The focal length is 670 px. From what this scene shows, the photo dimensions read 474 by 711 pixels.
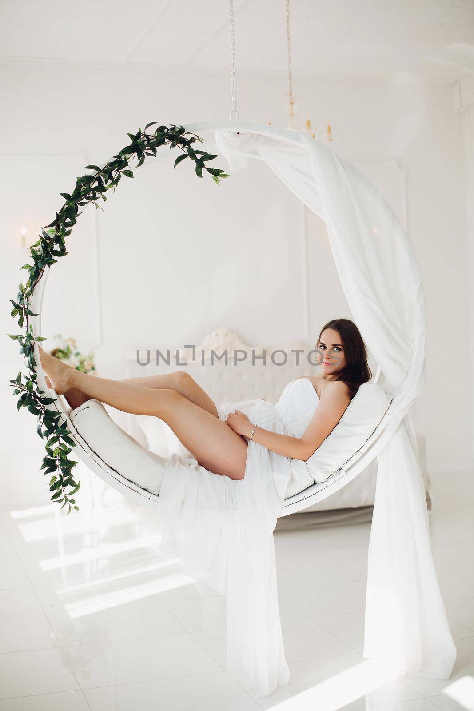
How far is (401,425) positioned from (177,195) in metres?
3.86

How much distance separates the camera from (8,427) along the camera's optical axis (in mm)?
5465

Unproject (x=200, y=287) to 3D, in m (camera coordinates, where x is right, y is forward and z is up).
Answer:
(-0.32, 5.88, 0.60)

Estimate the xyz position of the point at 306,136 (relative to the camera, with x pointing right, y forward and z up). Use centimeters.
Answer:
(26, 251, 82)

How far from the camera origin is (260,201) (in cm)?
603

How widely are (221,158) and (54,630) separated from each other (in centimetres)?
428

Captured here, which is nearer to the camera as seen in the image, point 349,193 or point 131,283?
point 349,193

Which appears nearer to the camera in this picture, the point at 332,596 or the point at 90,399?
the point at 90,399

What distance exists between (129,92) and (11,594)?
4207 millimetres

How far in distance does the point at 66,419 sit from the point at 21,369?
3.47m

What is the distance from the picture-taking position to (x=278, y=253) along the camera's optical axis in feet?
19.9

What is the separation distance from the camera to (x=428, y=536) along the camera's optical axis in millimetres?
2471

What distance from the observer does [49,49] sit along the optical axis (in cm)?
531

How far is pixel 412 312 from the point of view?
2664 millimetres

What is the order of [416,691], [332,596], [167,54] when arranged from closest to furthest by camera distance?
1. [416,691]
2. [332,596]
3. [167,54]

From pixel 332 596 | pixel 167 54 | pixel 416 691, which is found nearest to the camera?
pixel 416 691

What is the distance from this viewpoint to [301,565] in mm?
3670

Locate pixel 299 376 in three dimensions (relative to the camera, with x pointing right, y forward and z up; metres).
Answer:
(0.55, 5.94, -0.18)

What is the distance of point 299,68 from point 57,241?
434 cm

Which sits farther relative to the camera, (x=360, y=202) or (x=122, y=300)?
(x=122, y=300)

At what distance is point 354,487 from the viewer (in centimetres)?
435

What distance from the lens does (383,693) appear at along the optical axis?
2295 millimetres

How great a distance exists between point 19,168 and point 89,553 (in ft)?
10.6
